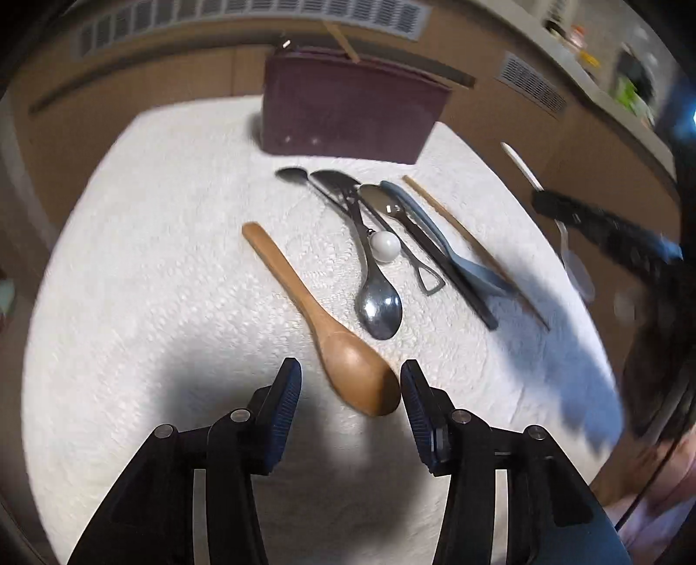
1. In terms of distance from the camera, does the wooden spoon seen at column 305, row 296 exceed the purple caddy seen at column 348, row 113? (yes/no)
no
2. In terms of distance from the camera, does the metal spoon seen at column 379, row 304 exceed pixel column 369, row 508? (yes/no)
yes
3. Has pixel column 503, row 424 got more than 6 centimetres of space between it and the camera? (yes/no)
yes
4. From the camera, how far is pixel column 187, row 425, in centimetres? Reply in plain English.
In camera coordinates, pixel column 187, row 425 has a depth of 10.1 centimetres.
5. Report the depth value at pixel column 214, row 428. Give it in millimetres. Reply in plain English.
Relative to the camera, pixel column 214, row 428 sits at a depth of 67 millimetres.
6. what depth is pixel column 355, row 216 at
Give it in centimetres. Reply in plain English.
Pixel column 355, row 216 appears at a camera distance of 19.5 centimetres.
